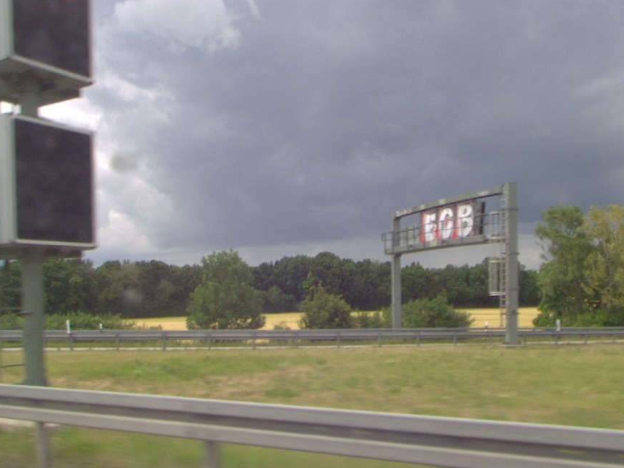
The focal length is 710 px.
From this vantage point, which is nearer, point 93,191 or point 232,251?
point 93,191

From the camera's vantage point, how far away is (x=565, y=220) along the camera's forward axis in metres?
57.2

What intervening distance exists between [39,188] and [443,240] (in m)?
29.8

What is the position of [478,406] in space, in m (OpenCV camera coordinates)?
(2.83, 2.82, 11.87)

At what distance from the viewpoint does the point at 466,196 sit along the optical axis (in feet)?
122

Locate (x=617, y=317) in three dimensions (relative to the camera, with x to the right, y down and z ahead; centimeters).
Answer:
(2264, 601, 5278)

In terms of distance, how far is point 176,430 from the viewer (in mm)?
5374

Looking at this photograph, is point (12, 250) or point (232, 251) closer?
point (12, 250)

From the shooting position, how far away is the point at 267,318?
152 ft

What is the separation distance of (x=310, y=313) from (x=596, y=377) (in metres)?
28.3

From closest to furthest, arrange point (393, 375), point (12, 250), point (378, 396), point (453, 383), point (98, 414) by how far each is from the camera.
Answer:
point (98, 414)
point (12, 250)
point (378, 396)
point (453, 383)
point (393, 375)

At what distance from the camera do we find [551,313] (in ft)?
199

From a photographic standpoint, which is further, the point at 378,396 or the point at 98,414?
the point at 378,396

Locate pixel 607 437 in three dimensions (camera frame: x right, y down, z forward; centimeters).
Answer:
(389, 257, 921)

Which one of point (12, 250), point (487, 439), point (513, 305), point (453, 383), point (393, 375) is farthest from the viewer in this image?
point (513, 305)

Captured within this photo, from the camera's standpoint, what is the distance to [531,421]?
10.2 meters

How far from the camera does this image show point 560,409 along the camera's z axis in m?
11.3

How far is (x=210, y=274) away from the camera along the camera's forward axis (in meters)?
46.0

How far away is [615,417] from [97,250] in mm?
7946

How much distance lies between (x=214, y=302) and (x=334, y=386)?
3357 cm

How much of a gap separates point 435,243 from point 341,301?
8.32 meters

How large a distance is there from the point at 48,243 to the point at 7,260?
1.38m

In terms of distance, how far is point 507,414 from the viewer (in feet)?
36.6
